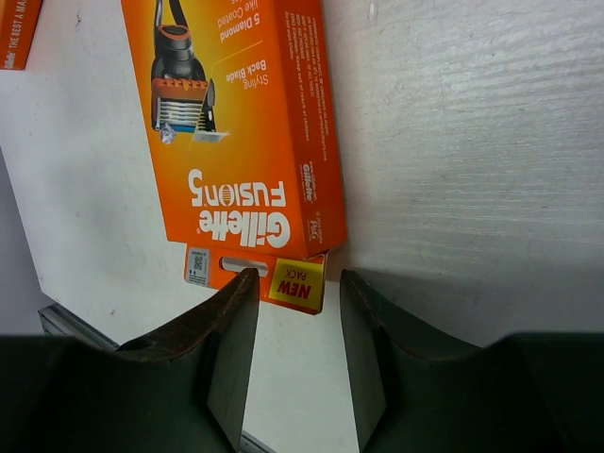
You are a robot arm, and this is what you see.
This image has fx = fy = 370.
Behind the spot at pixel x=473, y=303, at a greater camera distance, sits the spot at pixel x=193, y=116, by 4 cm.
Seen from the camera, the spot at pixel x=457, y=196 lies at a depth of 11 cm.
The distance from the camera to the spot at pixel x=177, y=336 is 8 cm.
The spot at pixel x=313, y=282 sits 14 cm from the camera.
